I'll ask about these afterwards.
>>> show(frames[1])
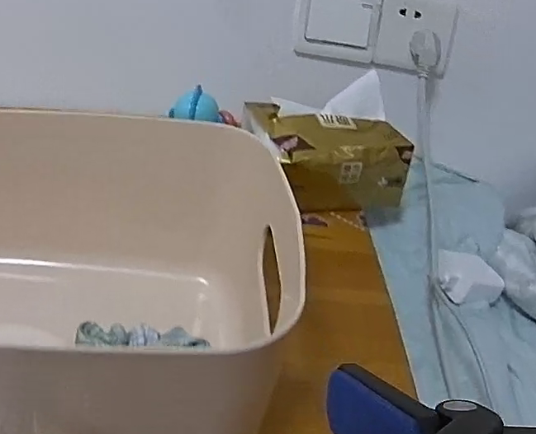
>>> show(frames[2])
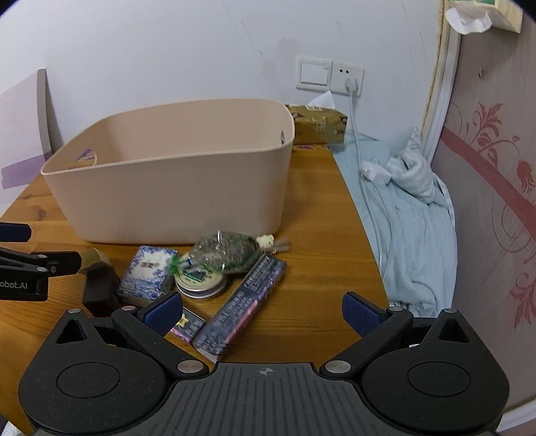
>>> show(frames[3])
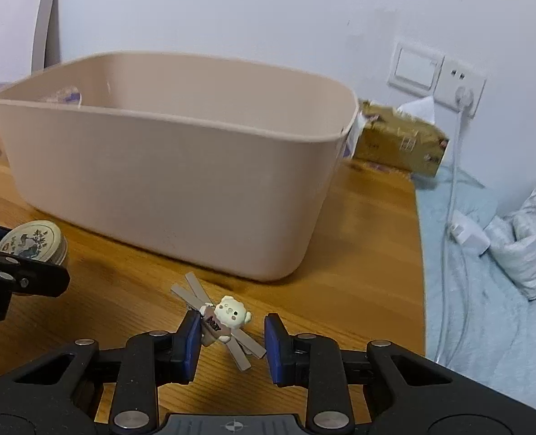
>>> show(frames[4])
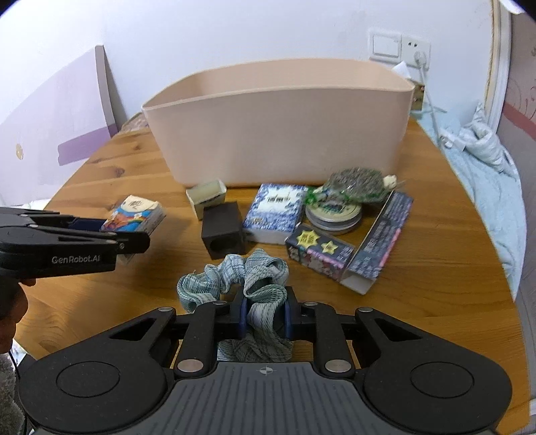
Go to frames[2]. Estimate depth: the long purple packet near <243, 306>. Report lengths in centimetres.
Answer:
20.0 centimeters
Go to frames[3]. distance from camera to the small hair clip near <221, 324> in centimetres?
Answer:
13.3 centimeters
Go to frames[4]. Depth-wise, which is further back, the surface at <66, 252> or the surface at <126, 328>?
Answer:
the surface at <66, 252>
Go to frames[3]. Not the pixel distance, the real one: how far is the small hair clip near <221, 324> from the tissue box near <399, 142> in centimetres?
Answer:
38.2 centimeters
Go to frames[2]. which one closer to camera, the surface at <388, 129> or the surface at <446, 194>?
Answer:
the surface at <446, 194>
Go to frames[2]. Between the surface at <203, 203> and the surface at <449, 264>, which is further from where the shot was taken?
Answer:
the surface at <449, 264>
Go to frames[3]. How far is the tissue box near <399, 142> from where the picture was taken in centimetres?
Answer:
42.6 centimeters
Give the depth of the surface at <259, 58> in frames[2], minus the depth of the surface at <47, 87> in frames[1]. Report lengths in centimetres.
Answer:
-14.3 centimeters
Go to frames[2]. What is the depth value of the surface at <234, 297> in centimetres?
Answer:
20.6 centimeters
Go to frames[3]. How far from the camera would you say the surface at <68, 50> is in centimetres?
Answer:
67.9 centimeters
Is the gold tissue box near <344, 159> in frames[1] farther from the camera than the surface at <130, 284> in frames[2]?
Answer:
yes
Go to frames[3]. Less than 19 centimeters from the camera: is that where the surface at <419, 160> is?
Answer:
no
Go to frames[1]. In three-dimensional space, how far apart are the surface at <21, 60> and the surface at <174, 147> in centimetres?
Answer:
34.0 centimeters
